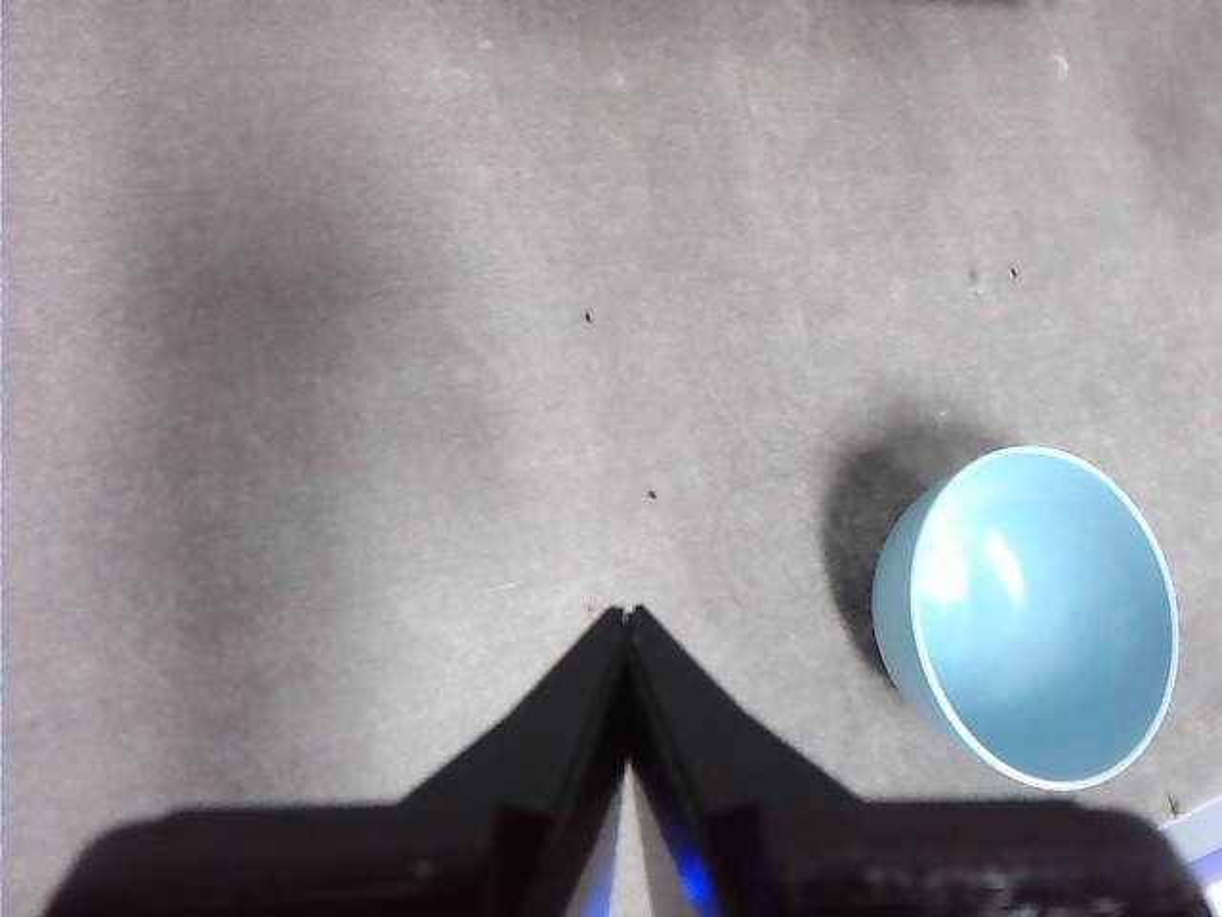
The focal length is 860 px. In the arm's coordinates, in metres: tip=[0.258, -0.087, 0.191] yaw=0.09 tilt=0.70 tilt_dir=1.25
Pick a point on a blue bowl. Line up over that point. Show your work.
Blue bowl: pixel (1030, 618)
Going straight down, the gripper lands at: (457, 688)
Offset right in the picture ≈ 0.235 m
Offset up in the picture ≈ 0.029 m
Picture right, in the arm's axes = (cos(yaw), sin(yaw)) = (cos(0.09), sin(0.09)) = (0.996, 0.090)
Picture up, in the arm's axes = (-sin(yaw), cos(yaw)) = (-0.090, 0.996)
Move = offset right × picture right + offset up × picture up = 0.235 × (0.996, 0.090) + 0.029 × (-0.090, 0.996) = (0.231, 0.050) m
Goal = tip + move = (0.258, -0.087) + (0.231, 0.050) = (0.489, -0.037) m
Distance to move = √(0.231² + 0.050²) = 0.236 m
Already lined up (within 0.02 m)? 0.236 ≥ 0.02, so no
